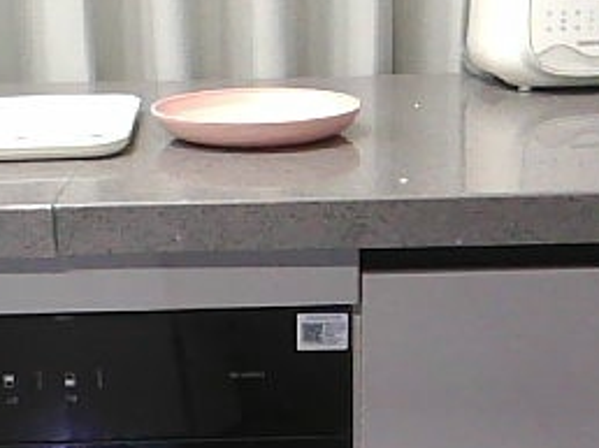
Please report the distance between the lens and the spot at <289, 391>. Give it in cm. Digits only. 91
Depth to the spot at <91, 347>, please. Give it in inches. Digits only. 35
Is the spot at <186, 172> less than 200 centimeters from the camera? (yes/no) Yes
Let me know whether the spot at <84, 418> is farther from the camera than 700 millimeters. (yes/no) Yes
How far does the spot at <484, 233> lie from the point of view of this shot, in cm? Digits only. 86
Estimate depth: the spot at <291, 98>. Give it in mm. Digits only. 1165
